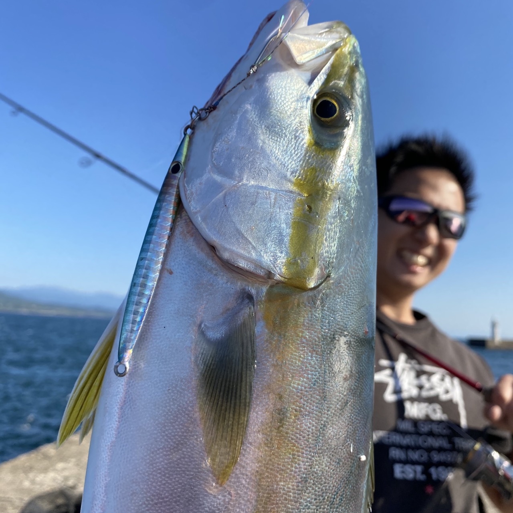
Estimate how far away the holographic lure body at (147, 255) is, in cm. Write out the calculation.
Endpoints: (185, 133), (117, 376)
Real size ~ 16.0 cm
Size in the image = sqrt((185 - 117)**2 + (376 - 133)**2) = 252 px
Focal length ~ 480 px
Depth = focal length * real size / size in the image = 480 * 16.0 / 252 = 30.5 cm
